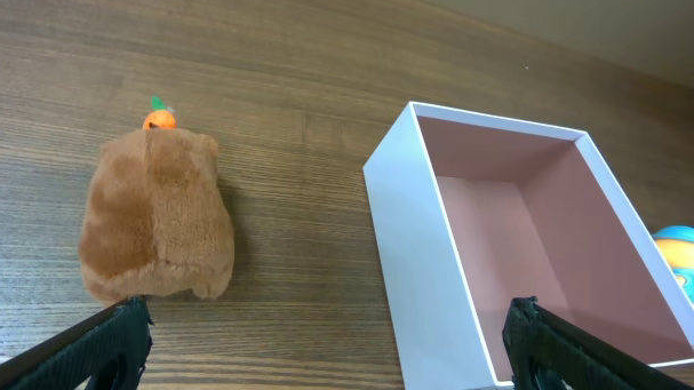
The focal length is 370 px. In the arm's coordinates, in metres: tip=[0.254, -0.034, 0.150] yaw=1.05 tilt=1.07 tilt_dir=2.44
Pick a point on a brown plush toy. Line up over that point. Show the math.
Brown plush toy: at (157, 245)
Going straight down, the gripper lands at: (242, 380)
Error right in the picture ≈ -0.058 m
Error up in the picture ≈ 0.050 m
Picture right, in the arm's axes = (cos(yaw), sin(yaw)) = (cos(1.05), sin(1.05)) = (0.498, 0.867)
Picture up, in the arm's axes = (-sin(yaw), cos(yaw)) = (-0.867, 0.498)
Move = error right × picture right + error up × picture up = -0.058 × (0.498, 0.867) + 0.050 × (-0.867, 0.498) = (-0.072, -0.025) m
New position = tip + move = (0.254, -0.034) + (-0.072, -0.025) = (0.182, -0.059) m
Length of the move = √((-0.072)² + (-0.025)²) = 0.076 m
Lined up to begin with (within 0.02 m)? 0.076 ≥ 0.02, so no
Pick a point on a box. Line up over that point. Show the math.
Box: at (507, 222)
Going straight down, the gripper lands at: (242, 380)
Error right in the picture ≈ 0.242 m
Error up in the picture ≈ 0.148 m
Picture right, in the arm's axes = (cos(yaw), sin(yaw)) = (cos(1.05), sin(1.05)) = (0.498, 0.867)
Picture up, in the arm's axes = (-sin(yaw), cos(yaw)) = (-0.867, 0.498)
Move = error right × picture right + error up × picture up = 0.242 × (0.498, 0.867) + 0.148 × (-0.867, 0.498) = (-0.008, 0.284) m
New position = tip + move = (0.254, -0.034) + (-0.008, 0.284) = (0.246, 0.250) m
Length of the move = √((-0.008)² + 0.284²) = 0.284 m
Lined up to begin with (within 0.02 m)? 0.284 ≥ 0.02, so no
